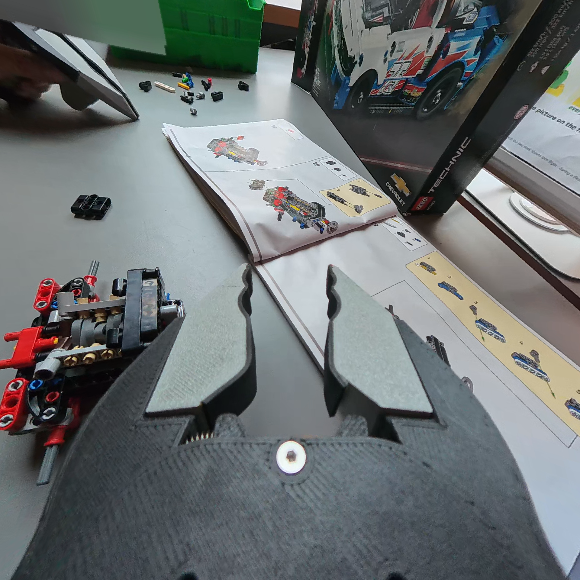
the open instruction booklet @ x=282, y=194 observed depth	10 inches
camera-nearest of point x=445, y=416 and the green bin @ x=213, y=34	point x=445, y=416
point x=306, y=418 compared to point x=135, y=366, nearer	point x=135, y=366
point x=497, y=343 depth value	8 inches
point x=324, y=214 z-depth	10 inches
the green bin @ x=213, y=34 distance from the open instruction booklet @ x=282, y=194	17 inches
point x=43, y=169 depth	10 inches
